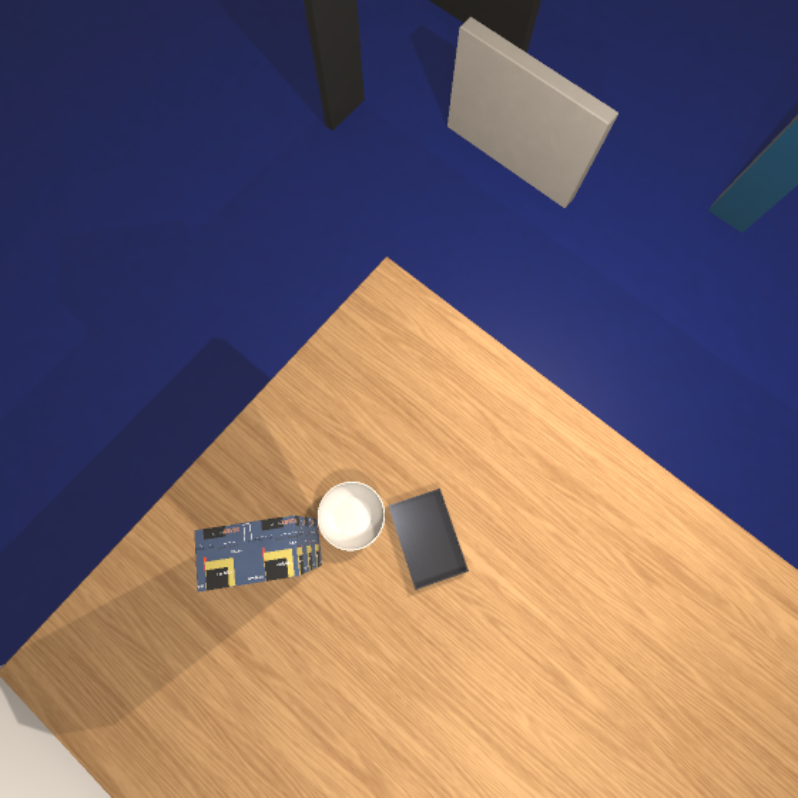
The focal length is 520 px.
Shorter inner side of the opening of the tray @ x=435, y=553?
about 96 mm
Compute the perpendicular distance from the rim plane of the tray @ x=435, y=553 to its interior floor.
about 13 mm
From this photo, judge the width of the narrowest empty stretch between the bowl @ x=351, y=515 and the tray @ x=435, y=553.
about 12 mm
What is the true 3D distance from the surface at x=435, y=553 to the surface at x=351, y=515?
about 171 mm
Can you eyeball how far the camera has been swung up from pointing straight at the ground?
about 14°
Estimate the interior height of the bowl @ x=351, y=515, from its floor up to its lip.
about 29 mm
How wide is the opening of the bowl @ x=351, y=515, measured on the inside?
about 118 mm
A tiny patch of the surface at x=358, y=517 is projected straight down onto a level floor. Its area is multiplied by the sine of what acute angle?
about 90°
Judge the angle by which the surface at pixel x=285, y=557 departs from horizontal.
about 0°
